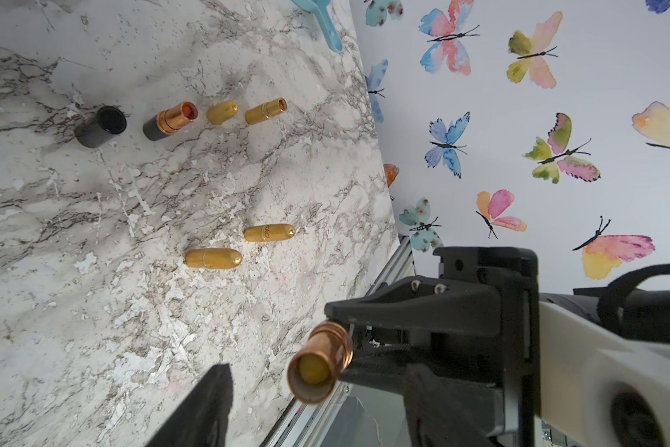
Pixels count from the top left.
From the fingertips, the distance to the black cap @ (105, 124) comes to 22.1 cm.
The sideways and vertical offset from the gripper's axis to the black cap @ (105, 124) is 15.2 cm to the left and 4.2 cm up.
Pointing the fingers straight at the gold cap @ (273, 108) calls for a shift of 5.2 cm to the left and 2.7 cm up.
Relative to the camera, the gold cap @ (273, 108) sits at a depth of 35.6 cm.
